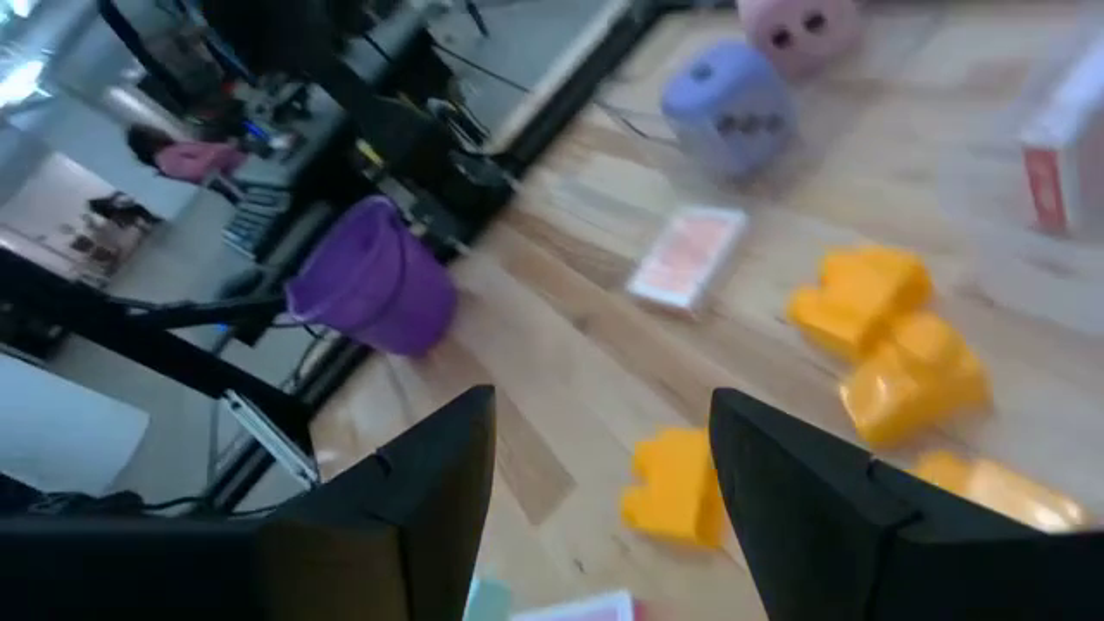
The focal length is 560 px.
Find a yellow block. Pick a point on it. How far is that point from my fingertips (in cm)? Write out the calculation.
Where the fingertips would meet: pixel (607, 408), depth: about 10.9 cm
Yellow block: pixel (673, 508), depth: about 32.4 cm
Ahead = object depth - fingertip depth = 32.4 - 10.9 = 21.5 cm
Right of the fingertips: about 5.9 cm
Down from the fingertips: about 9.4 cm
Straight-line distance = sqrt(ahead^2 + right^2 + down^2) = sqrt(21.5^2 + 5.9^2 + 9.4^2) = 24.2 cm
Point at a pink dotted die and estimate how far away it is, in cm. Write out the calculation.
Location: (802, 31)
Edges: (749, 37), (856, 37)
Apparent size = 856 - 749 = 107 px
True size: about 8.9 cm
Distance from the camera = focal length * true size / apparent size = 560 * 8.9 / 107 = 46.6 cm
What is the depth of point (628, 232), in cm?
54.1
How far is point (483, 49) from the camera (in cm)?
416.1
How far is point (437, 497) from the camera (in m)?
0.07
